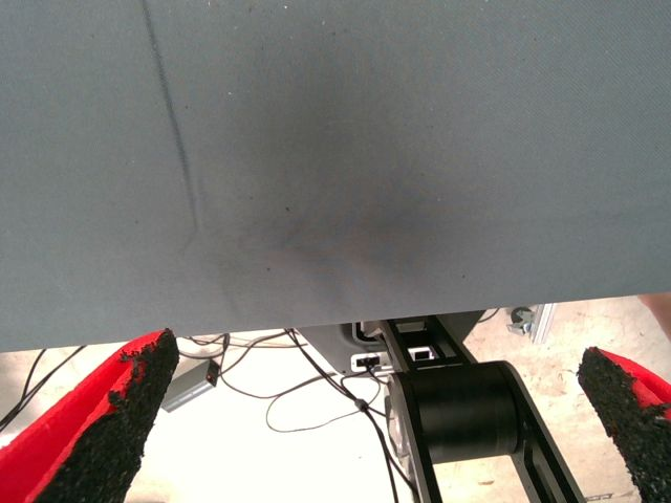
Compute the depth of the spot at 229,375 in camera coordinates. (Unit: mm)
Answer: about 1404 mm
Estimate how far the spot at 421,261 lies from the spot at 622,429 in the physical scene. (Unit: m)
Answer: about 0.154 m
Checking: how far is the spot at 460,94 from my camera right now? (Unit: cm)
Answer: about 18.8 cm
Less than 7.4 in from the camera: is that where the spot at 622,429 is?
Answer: yes
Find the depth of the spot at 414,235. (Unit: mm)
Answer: about 222 mm
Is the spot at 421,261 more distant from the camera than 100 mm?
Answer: yes
